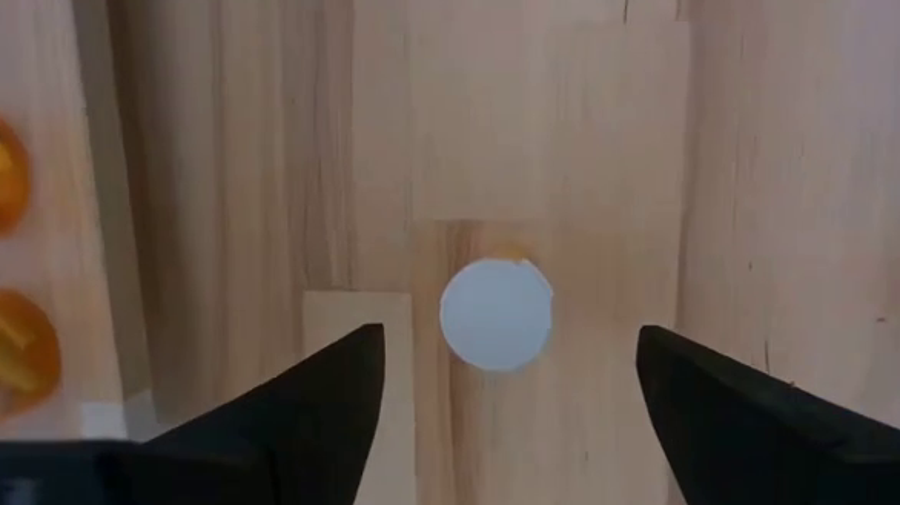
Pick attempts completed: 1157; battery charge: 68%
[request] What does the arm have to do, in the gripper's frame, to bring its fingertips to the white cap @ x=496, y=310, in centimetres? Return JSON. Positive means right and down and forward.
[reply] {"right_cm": -0.5, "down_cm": -0.4, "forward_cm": 1.3}
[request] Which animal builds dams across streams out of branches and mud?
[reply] Beavers build dams out of branches and mud.
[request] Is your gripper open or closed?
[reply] Open
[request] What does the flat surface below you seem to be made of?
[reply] Wood
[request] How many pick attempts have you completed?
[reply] I have completed 1157 pick attempts.
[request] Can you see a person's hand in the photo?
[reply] No
